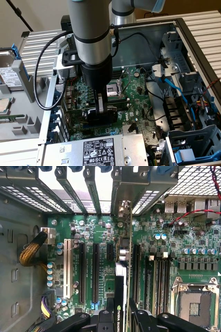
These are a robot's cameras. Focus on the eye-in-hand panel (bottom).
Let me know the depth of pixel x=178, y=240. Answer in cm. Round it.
About 21 centimeters
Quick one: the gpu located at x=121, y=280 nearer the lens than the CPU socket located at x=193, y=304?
Yes
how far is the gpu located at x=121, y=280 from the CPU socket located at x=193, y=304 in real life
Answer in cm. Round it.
About 15 centimeters
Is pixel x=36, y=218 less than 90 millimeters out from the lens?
No
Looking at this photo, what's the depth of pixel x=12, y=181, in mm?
About 99 millimeters
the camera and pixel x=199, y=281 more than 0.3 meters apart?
No
